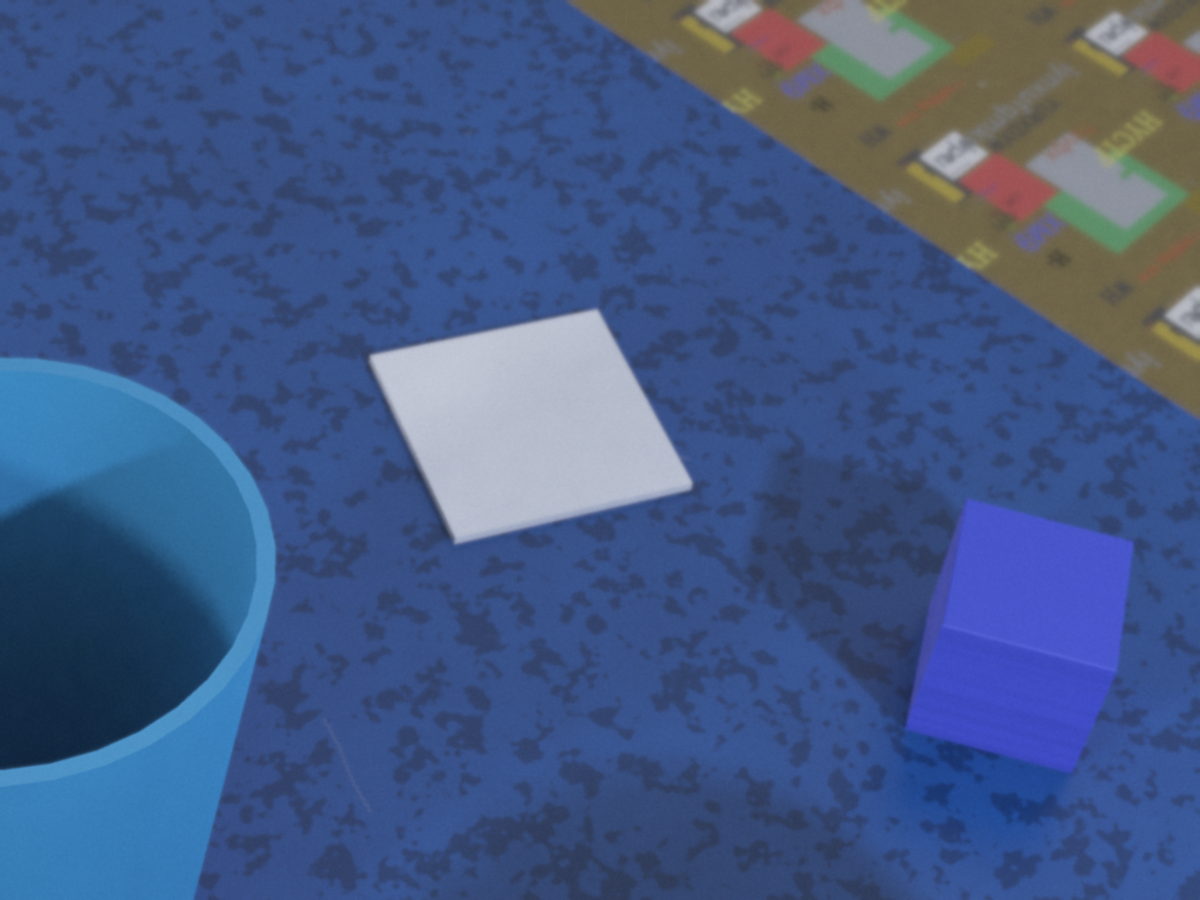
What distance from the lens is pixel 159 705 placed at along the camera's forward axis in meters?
0.488

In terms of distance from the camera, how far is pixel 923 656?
0.556m

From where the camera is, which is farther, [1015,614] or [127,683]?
[1015,614]

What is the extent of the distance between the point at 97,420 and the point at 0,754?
88 mm

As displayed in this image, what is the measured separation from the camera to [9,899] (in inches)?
16.74

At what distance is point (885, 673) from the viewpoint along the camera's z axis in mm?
564

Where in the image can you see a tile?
(528,425)

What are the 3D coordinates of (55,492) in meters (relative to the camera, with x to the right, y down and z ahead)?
(-0.096, 0.007, 0.467)

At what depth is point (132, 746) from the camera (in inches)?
15.81

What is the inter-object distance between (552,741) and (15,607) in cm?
11.6

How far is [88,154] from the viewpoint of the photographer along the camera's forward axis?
0.640m

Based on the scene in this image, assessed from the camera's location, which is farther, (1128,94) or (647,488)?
(1128,94)

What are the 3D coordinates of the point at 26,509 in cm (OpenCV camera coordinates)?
(-10.1, 1.1, 47.0)

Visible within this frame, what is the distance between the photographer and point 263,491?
0.576 m

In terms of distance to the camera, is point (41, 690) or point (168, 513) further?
point (41, 690)

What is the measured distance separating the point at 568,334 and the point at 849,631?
0.101 m

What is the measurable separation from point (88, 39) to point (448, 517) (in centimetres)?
17.9

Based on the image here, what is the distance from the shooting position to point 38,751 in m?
0.510
